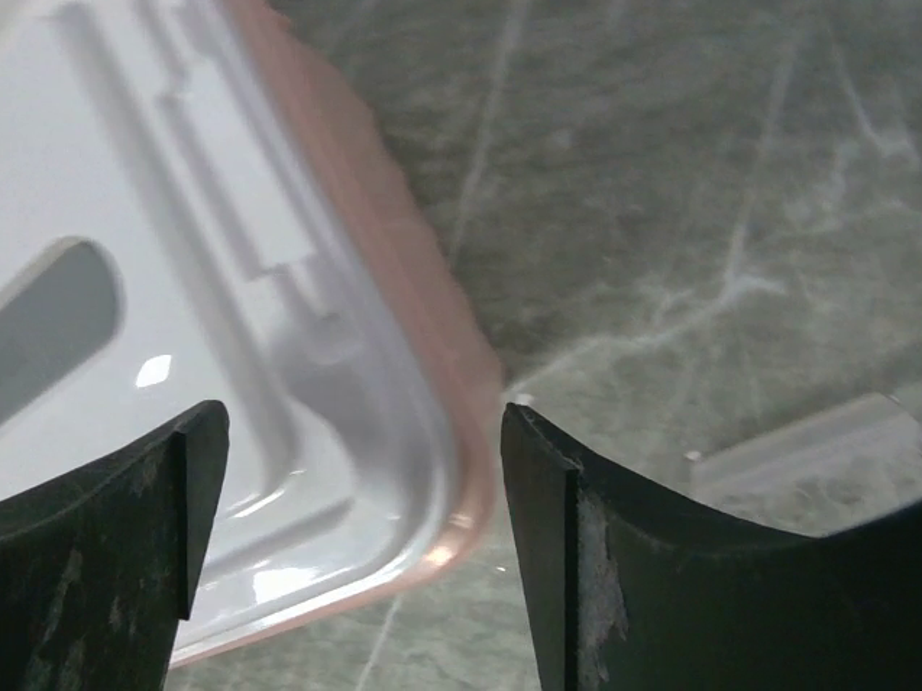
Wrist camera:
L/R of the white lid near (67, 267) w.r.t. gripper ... left
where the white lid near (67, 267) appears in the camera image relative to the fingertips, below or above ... above
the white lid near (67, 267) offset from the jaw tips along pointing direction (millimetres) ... 56
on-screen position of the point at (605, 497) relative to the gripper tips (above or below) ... below
